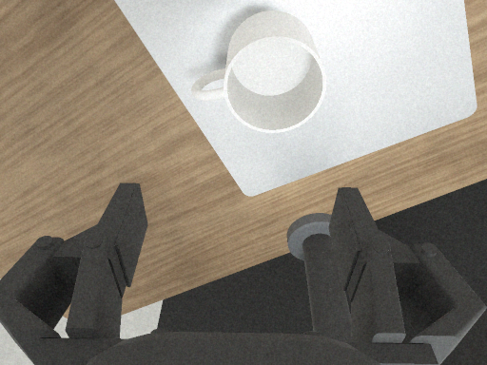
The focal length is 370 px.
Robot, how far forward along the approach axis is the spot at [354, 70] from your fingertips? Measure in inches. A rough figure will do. About 11 inches.
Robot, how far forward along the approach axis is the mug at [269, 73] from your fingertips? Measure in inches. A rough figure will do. About 11 inches.
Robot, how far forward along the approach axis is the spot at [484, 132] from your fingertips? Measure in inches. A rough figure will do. About 11 inches.
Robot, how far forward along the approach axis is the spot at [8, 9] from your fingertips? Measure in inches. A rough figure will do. About 11 inches.
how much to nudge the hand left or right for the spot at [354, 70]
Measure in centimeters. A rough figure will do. About 12 centimeters to the right.
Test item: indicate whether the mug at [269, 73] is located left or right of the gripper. Going by the photo, right.
